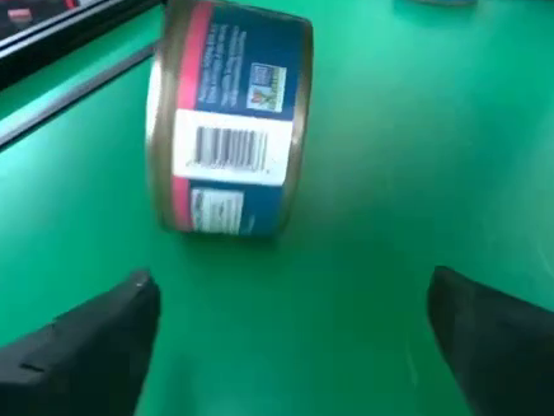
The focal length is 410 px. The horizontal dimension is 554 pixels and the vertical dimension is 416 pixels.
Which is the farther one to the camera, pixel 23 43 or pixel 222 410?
pixel 23 43

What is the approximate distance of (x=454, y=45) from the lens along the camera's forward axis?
0.351 meters

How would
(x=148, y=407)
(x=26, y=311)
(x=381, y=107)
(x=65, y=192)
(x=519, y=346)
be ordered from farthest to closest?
(x=381, y=107), (x=65, y=192), (x=26, y=311), (x=148, y=407), (x=519, y=346)

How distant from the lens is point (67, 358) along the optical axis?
0.061m

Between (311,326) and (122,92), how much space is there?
7.89 inches

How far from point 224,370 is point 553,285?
0.442 feet

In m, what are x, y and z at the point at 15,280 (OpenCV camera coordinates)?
(-0.101, 0.028, 0.152)

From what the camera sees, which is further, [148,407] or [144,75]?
[144,75]

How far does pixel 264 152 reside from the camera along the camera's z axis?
134 millimetres

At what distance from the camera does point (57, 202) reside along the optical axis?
18.5 centimetres

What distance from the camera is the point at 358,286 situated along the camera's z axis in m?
0.162

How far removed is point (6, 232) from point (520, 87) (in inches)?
13.02

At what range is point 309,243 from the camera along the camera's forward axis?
0.177 m

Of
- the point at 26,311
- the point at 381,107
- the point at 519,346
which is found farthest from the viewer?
the point at 381,107

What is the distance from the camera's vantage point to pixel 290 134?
0.439 feet

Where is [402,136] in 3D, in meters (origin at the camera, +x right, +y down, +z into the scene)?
(0.072, -0.041, 0.244)

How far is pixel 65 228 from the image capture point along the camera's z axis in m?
0.174

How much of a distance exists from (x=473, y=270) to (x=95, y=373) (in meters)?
0.152

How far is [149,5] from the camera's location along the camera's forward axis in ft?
1.189

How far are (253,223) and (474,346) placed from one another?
0.083 m

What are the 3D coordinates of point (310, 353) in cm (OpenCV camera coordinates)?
(1.1, 4.9, 14.0)

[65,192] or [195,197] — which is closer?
[195,197]

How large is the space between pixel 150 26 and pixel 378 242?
0.914 ft
